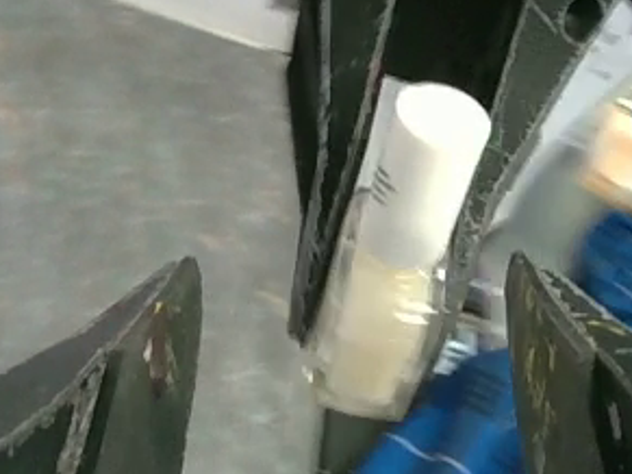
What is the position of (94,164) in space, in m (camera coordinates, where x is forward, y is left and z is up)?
(0.715, 0.183, 0.061)

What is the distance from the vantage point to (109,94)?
0.76m

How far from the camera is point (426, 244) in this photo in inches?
5.83

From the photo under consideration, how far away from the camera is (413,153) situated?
13.3cm

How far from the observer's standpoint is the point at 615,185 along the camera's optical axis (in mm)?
869

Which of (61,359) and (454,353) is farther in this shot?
(454,353)

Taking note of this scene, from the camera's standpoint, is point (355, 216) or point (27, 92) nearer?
point (355, 216)

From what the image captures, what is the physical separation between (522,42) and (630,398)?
94 mm

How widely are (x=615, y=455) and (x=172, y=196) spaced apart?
65.7cm

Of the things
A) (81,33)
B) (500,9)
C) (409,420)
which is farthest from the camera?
(81,33)

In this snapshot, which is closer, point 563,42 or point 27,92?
point 563,42

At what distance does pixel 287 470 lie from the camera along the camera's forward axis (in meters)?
0.63

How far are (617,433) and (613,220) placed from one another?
824 mm

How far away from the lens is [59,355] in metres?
0.10

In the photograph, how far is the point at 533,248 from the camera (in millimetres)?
837

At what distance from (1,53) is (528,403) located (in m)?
0.71

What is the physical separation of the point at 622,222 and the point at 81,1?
22.75 inches

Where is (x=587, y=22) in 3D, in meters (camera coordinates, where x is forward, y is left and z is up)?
(0.163, -0.054, 0.042)

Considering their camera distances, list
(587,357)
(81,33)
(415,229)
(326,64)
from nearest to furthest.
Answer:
1. (587,357)
2. (415,229)
3. (326,64)
4. (81,33)

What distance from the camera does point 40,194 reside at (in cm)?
68.2

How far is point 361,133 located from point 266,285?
54.9 cm

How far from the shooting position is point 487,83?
17.0cm

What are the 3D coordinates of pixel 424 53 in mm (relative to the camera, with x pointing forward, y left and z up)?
(212, -28, 47)
